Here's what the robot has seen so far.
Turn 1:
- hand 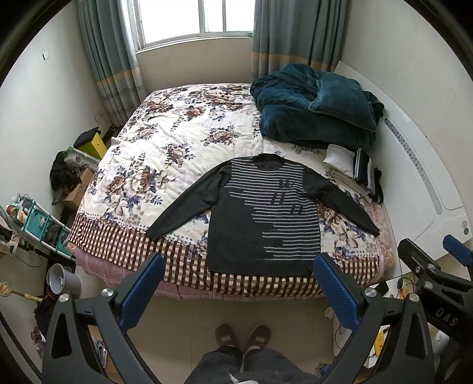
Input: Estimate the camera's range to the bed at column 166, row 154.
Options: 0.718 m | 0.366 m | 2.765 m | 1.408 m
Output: 0.718 m
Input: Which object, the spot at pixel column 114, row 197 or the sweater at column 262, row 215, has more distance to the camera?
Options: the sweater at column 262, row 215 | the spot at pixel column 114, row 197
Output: the spot at pixel column 114, row 197
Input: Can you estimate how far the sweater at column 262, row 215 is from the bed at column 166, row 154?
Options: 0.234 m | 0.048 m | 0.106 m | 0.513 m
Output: 0.513 m
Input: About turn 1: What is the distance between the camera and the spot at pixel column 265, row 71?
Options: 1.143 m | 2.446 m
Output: 1.143 m
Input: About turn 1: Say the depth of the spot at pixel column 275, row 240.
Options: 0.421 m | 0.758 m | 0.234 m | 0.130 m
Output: 0.421 m
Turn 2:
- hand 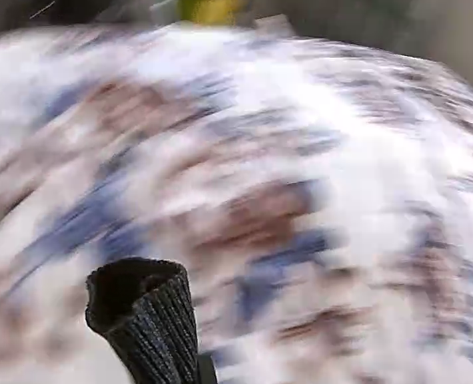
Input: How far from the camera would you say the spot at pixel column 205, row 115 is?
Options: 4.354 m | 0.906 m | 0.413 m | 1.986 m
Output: 0.413 m
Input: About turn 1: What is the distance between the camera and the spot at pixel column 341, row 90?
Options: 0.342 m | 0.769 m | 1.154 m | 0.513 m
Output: 0.513 m
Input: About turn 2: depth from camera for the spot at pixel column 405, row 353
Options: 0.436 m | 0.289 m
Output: 0.289 m
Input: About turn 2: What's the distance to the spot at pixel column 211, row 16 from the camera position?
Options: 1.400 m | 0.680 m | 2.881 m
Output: 1.400 m
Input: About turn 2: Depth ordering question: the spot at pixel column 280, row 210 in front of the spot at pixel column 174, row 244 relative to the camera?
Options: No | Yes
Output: No
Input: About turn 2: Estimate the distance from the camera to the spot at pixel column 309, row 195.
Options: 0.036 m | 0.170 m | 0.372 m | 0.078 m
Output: 0.372 m
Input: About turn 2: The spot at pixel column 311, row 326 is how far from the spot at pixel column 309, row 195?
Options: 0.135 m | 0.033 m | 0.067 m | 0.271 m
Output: 0.135 m
